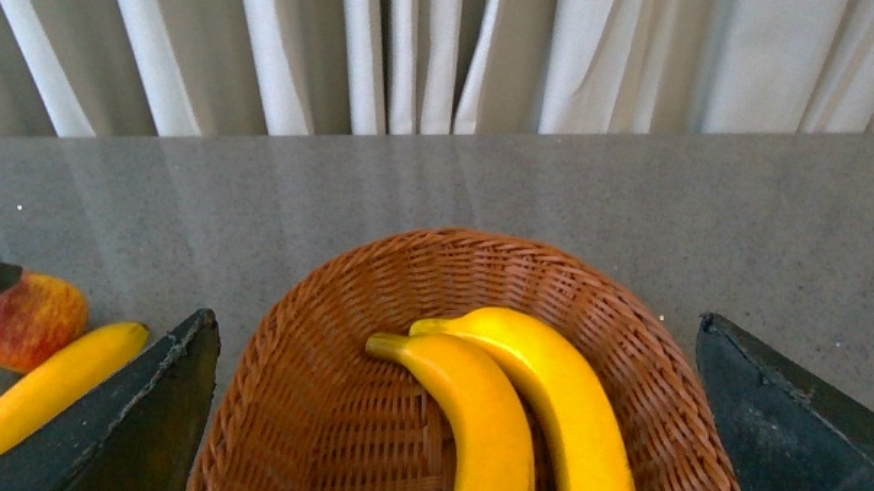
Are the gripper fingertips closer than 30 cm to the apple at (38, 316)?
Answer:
No
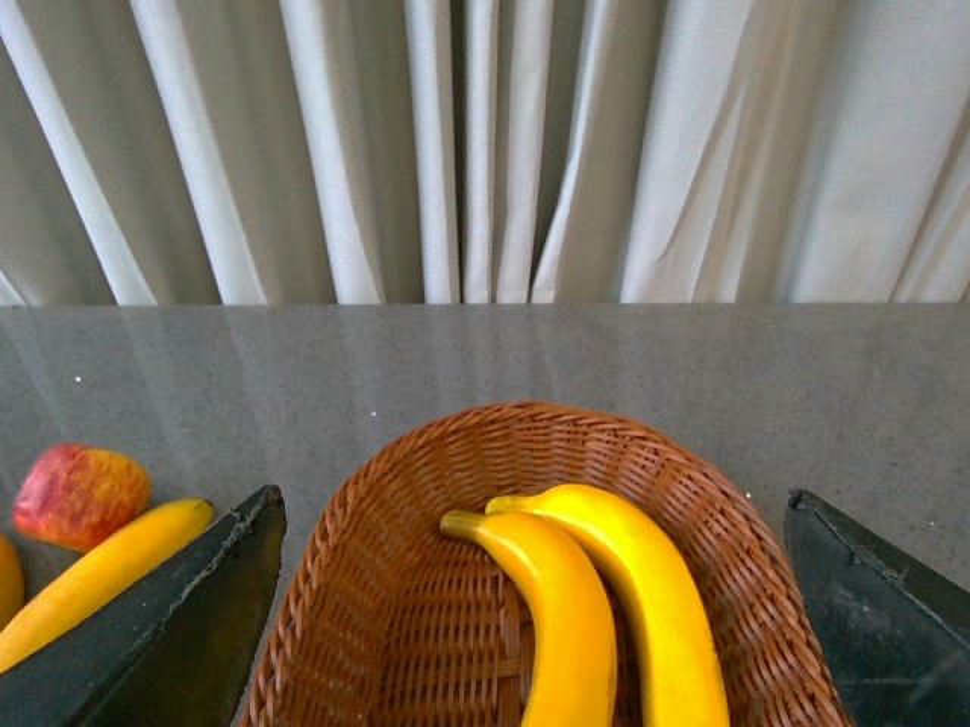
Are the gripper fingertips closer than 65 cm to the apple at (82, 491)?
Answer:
Yes
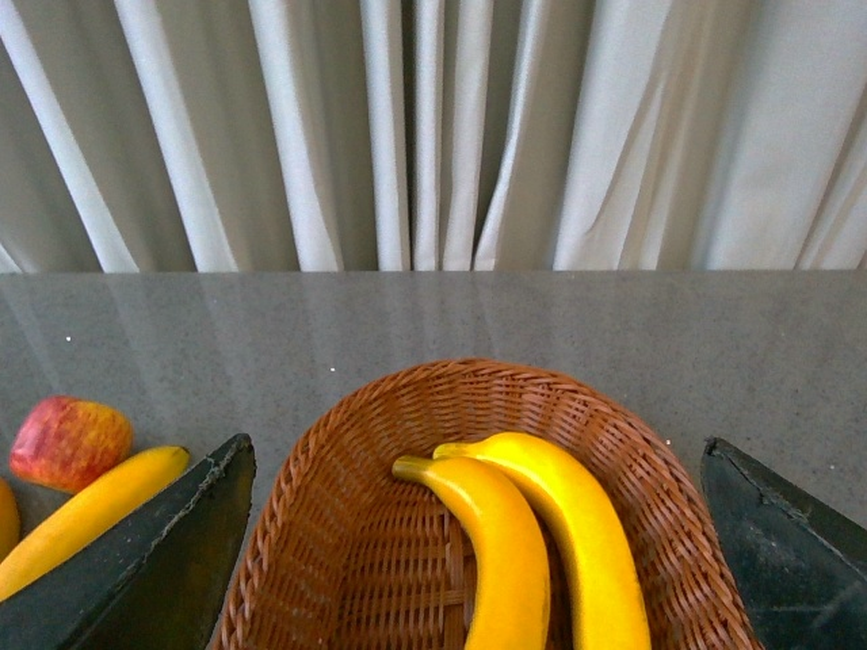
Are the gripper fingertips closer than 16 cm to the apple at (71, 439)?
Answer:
No
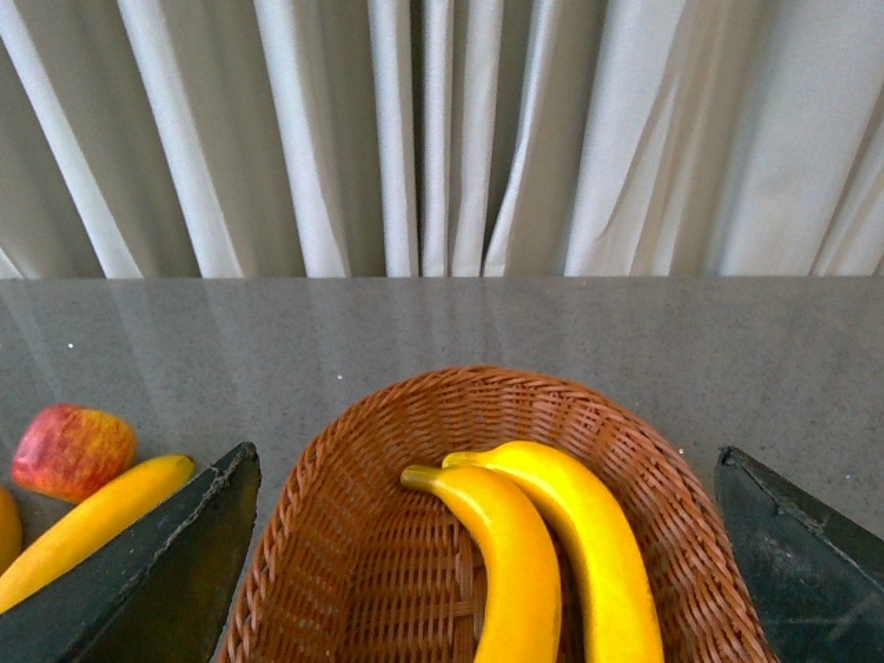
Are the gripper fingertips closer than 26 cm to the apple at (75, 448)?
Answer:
No
